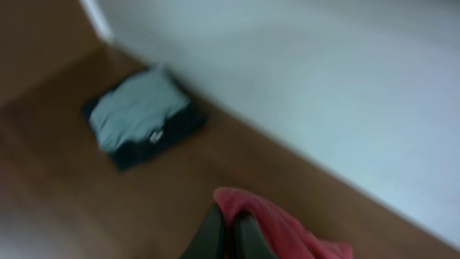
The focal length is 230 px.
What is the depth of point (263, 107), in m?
0.569
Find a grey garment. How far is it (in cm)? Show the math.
Pixel: (133, 110)
Edge pixels: (96, 137), (173, 84)
Size in the image = sqrt((173 - 96)**2 + (137 - 84)**2) = 93 px
Real size ~ 22.9 cm
Depth = focal length * real size / size in the image = 230 * 22.9 / 93 = 56.6 cm
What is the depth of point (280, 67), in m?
0.456
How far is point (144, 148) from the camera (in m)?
0.568
